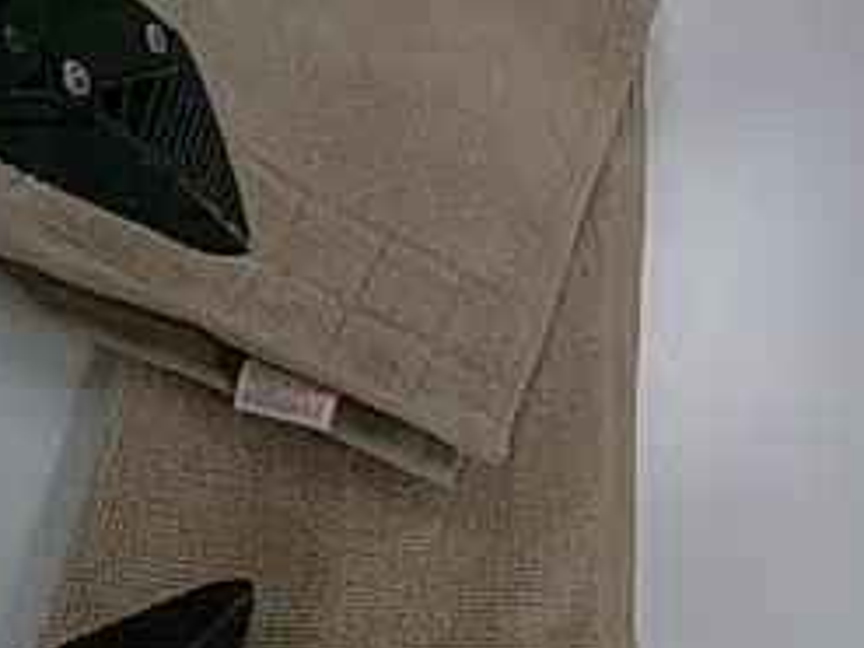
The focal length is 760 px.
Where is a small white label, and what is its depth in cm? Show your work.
Pixel: (285, 397)
Opposite edges: (238, 383), (333, 407)
Size in pixels = sqrt((333 - 238)^2 + (407 - 383)^2) = 98 px
Real size ≈ 2.7 cm
Depth = focal length * real size / size in pixels = 760 * 2.7 / 98 = 20.9 cm
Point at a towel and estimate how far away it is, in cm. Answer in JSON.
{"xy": [421, 110], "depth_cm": 27.7}
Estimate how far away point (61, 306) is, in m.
0.208
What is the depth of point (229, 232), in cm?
16.9
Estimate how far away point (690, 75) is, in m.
0.375
